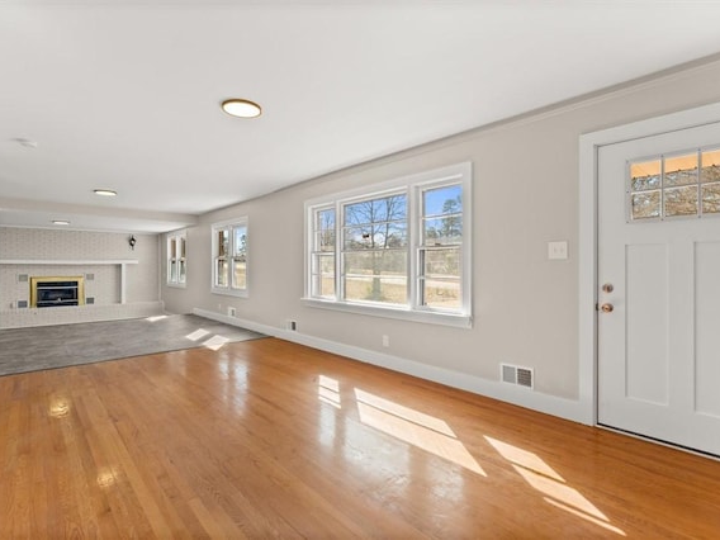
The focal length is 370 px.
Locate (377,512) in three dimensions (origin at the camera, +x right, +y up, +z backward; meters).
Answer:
(0.08, -1.11, -1.70)

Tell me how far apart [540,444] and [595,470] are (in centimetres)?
34

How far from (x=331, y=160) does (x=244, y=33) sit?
7.65 ft

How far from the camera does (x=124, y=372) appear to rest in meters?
4.01

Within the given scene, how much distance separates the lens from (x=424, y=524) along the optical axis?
162cm

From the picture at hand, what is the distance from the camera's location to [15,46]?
198 centimetres

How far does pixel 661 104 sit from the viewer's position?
2348 millimetres

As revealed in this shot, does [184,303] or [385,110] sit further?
[184,303]

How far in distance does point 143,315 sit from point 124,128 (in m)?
8.70

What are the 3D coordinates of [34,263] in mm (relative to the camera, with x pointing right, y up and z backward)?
(-8311, 177, -9511)

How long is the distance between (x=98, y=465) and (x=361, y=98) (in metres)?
2.82

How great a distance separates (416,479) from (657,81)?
2.81 m

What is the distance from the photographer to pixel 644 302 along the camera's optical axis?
95.3 inches

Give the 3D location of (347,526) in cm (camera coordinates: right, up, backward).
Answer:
(-5, -111, -161)

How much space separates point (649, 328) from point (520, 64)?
1862 millimetres

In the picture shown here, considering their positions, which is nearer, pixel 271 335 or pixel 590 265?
pixel 590 265

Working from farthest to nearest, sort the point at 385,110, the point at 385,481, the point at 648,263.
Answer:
the point at 385,110 → the point at 648,263 → the point at 385,481

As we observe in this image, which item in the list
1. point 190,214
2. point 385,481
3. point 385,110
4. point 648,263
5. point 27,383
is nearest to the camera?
point 385,481

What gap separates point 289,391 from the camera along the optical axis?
338cm

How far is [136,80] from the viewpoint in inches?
93.0

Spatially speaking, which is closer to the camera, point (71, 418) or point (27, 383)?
point (71, 418)

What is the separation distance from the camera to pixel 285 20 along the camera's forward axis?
1804 millimetres

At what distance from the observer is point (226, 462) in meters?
2.15
